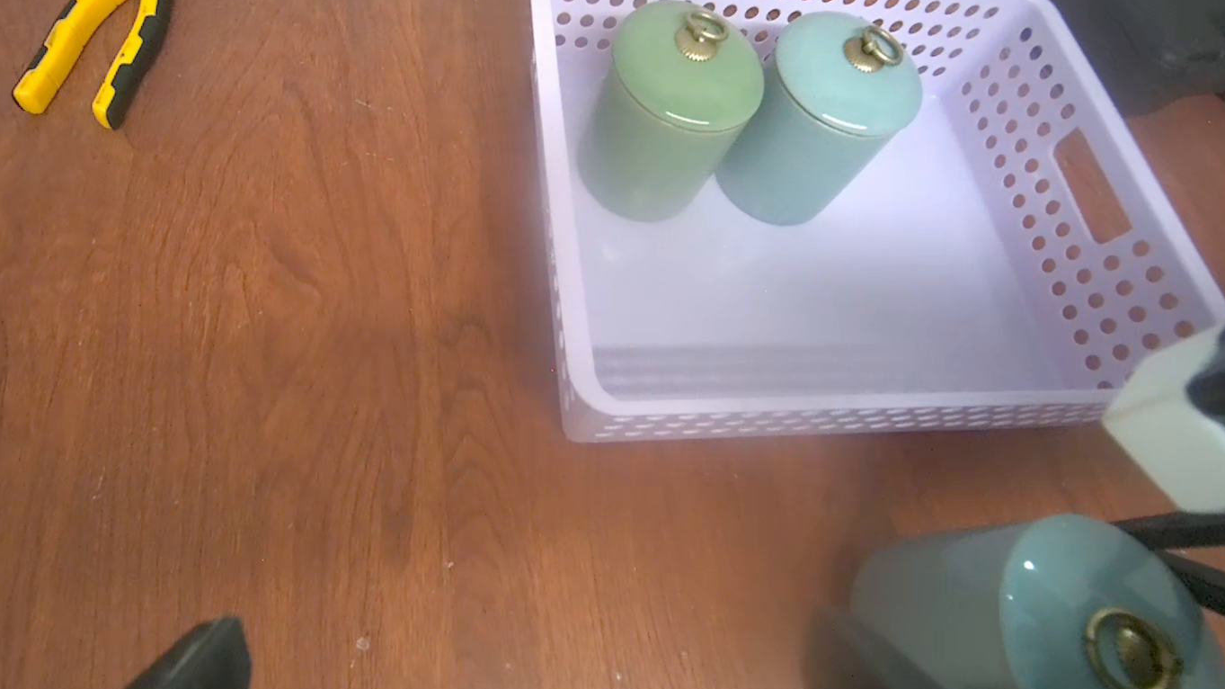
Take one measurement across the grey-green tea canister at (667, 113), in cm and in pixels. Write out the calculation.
True size ≈ 7.2 cm
Edges: (600, 91), (737, 136)
Apparent size = √((737 − 600)² + (136 − 91)²) = 144 px
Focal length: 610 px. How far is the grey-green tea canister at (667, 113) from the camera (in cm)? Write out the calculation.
Distance from the camera = focal length × true size ÷ apparent size = 610 × 7.2 ÷ 144 = 30.5 cm
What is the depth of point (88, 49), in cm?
35.2
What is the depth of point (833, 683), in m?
0.086
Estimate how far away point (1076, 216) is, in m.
0.363
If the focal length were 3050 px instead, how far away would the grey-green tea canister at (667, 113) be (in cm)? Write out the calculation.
Distance from the camera = focal length × true size ÷ apparent size = 3050 × 7.2 ÷ 144 = 152.5 cm
